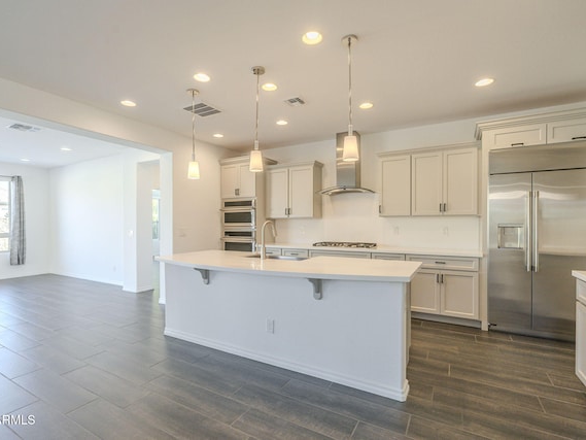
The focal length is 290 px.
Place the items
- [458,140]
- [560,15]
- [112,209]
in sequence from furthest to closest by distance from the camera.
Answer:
[112,209] → [458,140] → [560,15]

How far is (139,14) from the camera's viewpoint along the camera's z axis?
6.36 ft

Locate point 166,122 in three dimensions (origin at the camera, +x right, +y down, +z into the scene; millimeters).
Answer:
(-1796, -1386, 4074)

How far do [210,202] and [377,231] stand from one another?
2.93 meters

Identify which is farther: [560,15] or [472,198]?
[472,198]

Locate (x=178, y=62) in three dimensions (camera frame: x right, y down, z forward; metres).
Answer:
(-1.01, -1.38, 2.53)

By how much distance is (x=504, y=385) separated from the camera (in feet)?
7.55

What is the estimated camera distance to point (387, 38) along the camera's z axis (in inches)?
87.1

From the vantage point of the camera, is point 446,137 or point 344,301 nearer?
point 344,301

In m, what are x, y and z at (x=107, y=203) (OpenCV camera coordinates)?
(-4.13, -0.37, 6.40)

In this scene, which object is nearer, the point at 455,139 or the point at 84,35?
the point at 84,35

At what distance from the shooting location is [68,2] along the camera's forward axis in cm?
182

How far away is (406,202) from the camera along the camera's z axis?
4.17 metres

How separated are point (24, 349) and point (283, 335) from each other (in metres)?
2.72

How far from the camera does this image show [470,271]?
11.6 ft

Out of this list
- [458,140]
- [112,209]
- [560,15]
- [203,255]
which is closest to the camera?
[560,15]

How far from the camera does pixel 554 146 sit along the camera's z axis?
3.13 metres

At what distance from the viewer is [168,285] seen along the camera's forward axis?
3406 mm

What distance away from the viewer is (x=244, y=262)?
2806 millimetres

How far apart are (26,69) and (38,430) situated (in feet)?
9.59

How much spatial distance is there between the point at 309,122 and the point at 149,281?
439 cm

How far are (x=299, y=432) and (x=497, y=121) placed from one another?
12.4ft

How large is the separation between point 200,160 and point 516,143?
4494mm
